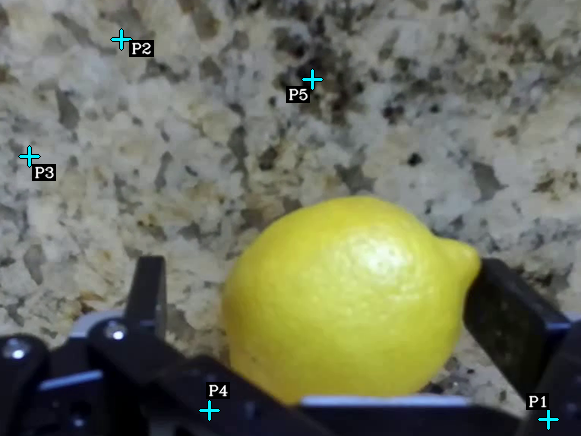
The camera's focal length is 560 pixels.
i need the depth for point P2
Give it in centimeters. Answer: About 15.1 cm.
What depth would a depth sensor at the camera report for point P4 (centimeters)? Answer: 8.4 cm, roughly.
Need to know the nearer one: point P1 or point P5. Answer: The nearer one is point P1.
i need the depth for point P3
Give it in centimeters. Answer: It's 15.9 cm away.
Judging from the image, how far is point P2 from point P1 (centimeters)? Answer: About 13.2 cm, straight-line.
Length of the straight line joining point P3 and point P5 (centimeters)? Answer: ~8.7 cm
